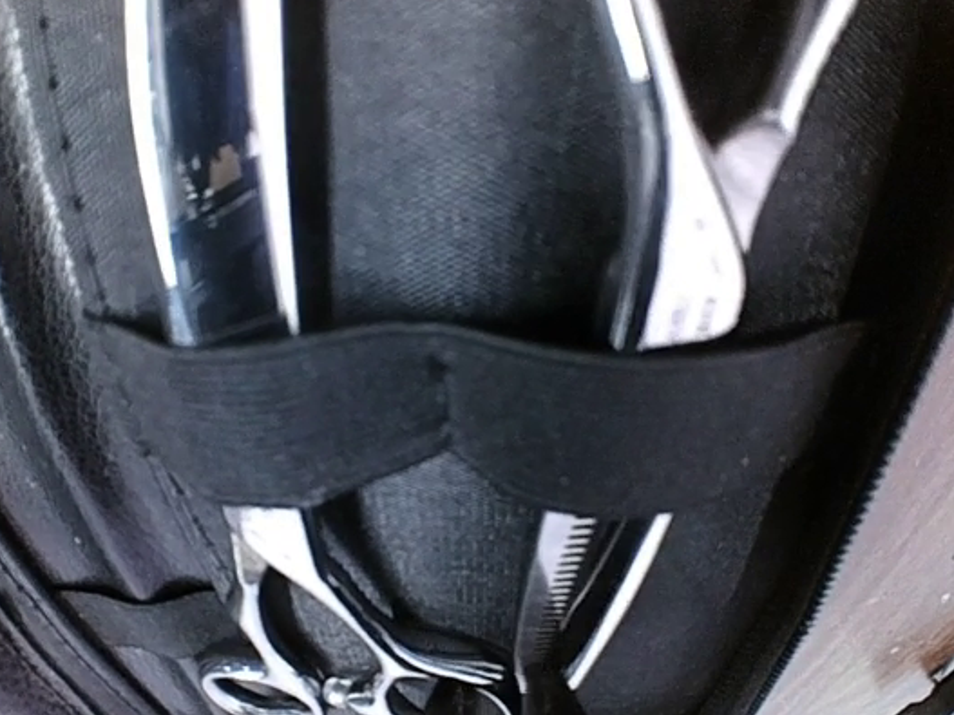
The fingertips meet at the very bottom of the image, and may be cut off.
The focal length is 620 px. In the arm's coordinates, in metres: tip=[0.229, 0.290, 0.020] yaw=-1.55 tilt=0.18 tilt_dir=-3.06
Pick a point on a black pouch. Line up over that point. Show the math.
Black pouch: at (449, 406)
Spot straight below the gripper: (502, 695)
Error right in the image ≈ -0.004 m
Error up in the image ≈ 0.062 m
Image right, in the arm's axes = (cos(yaw), sin(yaw)) = (cos(-1.55), sin(-1.55)) = (0.021, -1.000)
Image up, in the arm's axes = (-sin(yaw), cos(yaw)) = (1.000, 0.021)
Move = error right × image right + error up × image up = -0.004 × (0.021, -1.000) + 0.062 × (1.000, 0.021) = (0.062, 0.005) m
Goal = tip + move = (0.229, 0.290) + (0.062, 0.005) = (0.291, 0.295) m
Length of the move = √(0.062² + 0.005²) = 0.062 m
Already lined up (within 0.02 m)? 0.062 ≥ 0.02, so no
